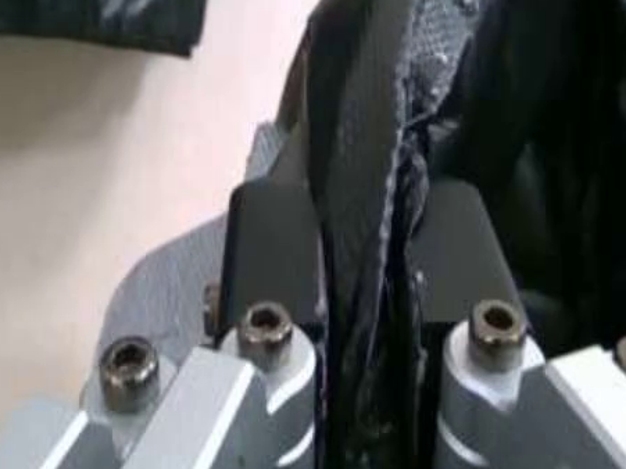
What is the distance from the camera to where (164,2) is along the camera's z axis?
1.151 feet

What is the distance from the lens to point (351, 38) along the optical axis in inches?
4.95

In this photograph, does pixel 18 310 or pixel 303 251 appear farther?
pixel 18 310

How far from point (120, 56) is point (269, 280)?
1.092ft

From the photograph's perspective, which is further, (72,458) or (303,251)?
(303,251)

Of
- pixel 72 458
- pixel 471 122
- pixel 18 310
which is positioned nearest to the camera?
pixel 72 458

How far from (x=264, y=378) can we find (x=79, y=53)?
335 millimetres

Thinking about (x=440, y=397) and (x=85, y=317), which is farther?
(x=85, y=317)

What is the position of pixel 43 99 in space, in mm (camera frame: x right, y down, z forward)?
(-158, -59, 383)

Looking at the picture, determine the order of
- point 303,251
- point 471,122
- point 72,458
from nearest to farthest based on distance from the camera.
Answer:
1. point 72,458
2. point 303,251
3. point 471,122

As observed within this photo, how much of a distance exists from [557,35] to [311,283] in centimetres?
8.9

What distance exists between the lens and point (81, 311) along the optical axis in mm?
442

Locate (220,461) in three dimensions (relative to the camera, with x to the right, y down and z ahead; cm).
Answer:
(-1.1, 2.0, 8.1)

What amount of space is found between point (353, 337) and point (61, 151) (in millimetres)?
334

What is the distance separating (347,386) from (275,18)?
39.0 cm

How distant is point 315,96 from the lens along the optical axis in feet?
0.424

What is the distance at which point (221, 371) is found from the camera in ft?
0.294

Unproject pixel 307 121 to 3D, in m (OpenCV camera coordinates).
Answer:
(-0.001, -0.017, 0.131)

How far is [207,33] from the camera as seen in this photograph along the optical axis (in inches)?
17.48

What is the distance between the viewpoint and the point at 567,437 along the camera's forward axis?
8.4cm

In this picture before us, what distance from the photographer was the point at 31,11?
0.946ft

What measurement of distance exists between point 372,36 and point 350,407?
49mm

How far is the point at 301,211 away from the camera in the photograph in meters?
0.121
